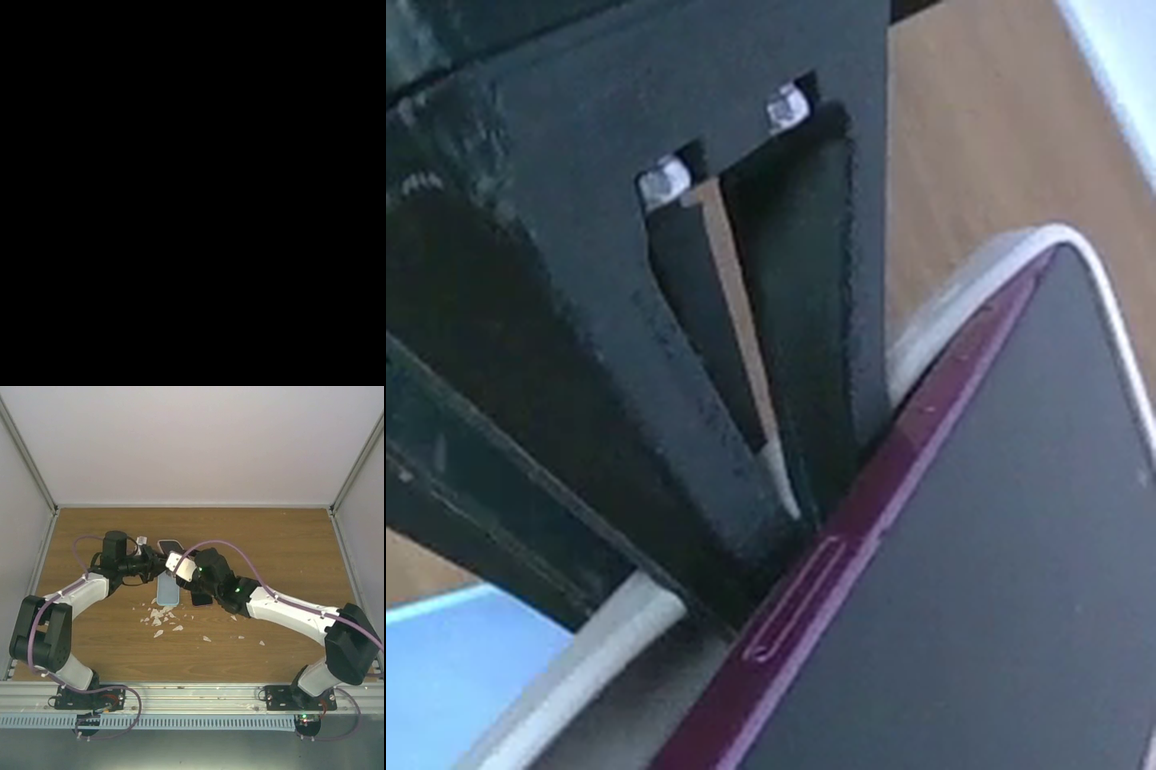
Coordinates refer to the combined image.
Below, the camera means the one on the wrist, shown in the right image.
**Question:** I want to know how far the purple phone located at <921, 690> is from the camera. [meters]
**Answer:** 0.120 m

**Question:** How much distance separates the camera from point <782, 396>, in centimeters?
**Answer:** 13.8 cm

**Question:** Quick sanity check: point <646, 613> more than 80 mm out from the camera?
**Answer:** Yes

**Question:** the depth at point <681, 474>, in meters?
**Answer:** 0.106 m

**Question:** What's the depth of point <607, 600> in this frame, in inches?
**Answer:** 4.8 in

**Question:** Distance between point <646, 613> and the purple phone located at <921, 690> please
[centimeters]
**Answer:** 2.7 cm

